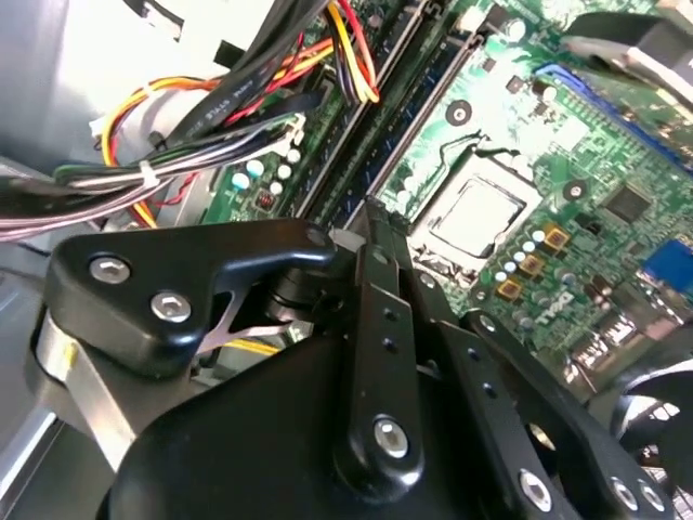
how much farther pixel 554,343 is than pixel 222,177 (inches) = 2.5
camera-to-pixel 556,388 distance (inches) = 4.1
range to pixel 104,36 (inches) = 7.6
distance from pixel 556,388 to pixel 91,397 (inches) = 3.9
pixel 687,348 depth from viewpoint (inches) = 7.7
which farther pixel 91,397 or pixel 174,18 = pixel 174,18
